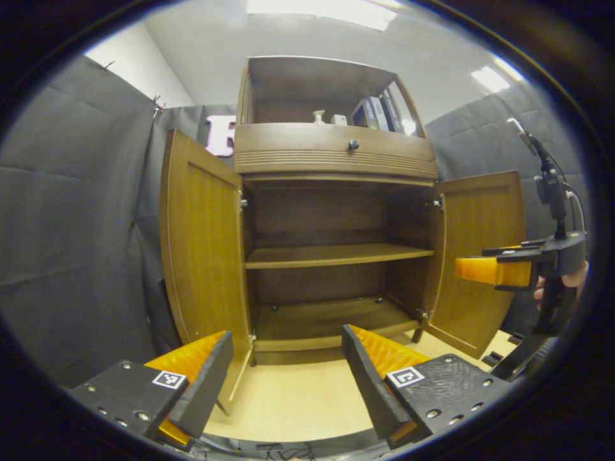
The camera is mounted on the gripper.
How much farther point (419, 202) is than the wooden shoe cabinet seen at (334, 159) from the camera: 15.4 centimetres.
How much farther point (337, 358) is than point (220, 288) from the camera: 22.4 centimetres.
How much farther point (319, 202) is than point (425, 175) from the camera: 31.1 centimetres.
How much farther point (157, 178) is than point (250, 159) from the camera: 39.0 centimetres.
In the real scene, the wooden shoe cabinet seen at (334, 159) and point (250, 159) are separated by 19.7 centimetres, point to point.
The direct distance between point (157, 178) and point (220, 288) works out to 92.4 centimetres.
